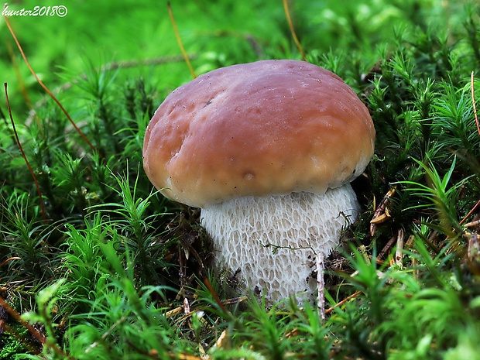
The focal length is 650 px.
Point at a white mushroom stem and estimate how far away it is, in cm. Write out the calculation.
Position in the image: (280, 239)
Edges: (215, 252), (354, 217)
Apparent span = sqrt((354 - 215)^2 + (252 - 217)^2) = 143 px
Real span: about 4.9 cm
Distance = focal length * real span / apparent span = 650 * 4.9 / 143 = 22.3 cm
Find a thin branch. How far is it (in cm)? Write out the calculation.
Position in the image: (23, 152)
Edges: (5, 83), (45, 221)
Apparent span = sqrt((45 - 5)^2 + (221 - 83)^2) = 144 px
Real span: about 5.4 cm
Distance = focal length * real span / apparent span = 650 * 5.4 / 144 = 24.4 cm
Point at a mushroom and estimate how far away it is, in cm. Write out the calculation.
Position in the image: (264, 166)
Edges: (222, 69), (320, 299)
Apparent span = sqrt((320 - 222)^2 + (299 - 69)^2) = 250 px
Real span: about 8.3 cm
Distance = focal length * real span / apparent span = 650 * 8.3 / 250 = 21.6 cm
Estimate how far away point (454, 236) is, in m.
0.200
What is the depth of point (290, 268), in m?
0.224
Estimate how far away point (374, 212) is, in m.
0.229
